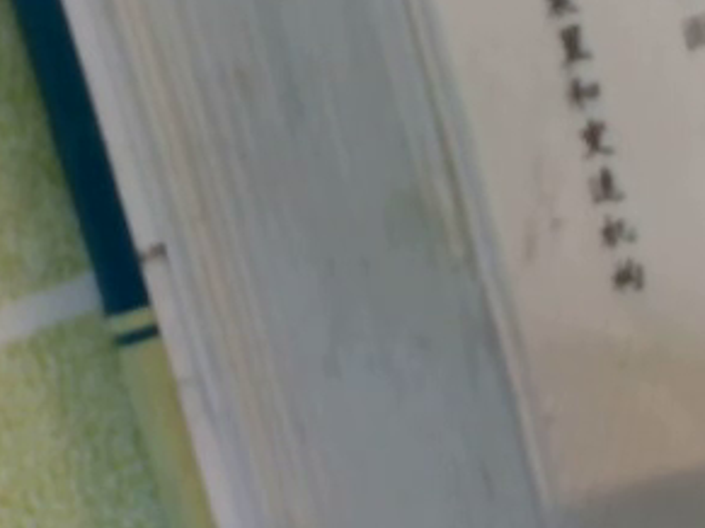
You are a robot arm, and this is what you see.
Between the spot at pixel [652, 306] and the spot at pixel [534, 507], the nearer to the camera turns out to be the spot at pixel [534, 507].
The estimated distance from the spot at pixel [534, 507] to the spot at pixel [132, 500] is 34mm.
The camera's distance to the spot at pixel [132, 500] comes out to 127mm.
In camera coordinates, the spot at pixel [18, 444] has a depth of 124mm.
